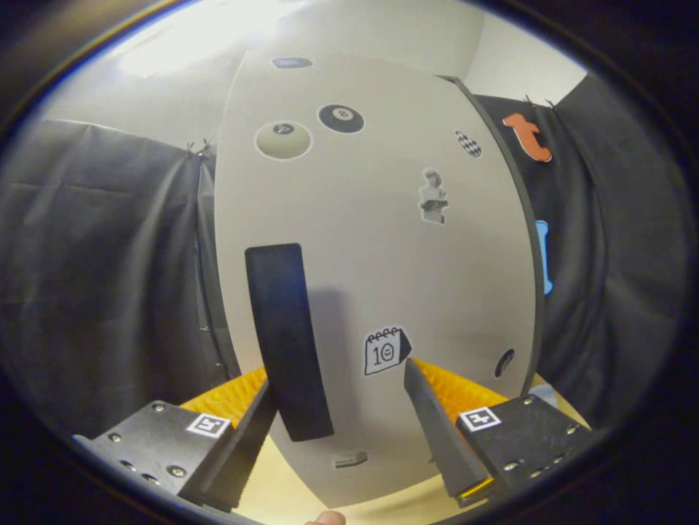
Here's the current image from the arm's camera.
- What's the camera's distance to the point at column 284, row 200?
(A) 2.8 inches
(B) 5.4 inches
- (B)
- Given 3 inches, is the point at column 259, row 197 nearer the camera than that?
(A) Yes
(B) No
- (B)
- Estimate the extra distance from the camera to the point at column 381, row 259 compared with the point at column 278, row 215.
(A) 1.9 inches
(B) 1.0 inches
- (B)
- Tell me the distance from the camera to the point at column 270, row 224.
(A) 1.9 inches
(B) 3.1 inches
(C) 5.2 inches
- (C)
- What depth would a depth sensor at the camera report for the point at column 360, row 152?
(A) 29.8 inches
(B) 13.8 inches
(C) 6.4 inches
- (C)
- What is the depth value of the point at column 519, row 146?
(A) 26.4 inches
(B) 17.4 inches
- (A)
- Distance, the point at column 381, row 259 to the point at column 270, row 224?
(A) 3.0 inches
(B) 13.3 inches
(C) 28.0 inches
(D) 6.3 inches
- (A)
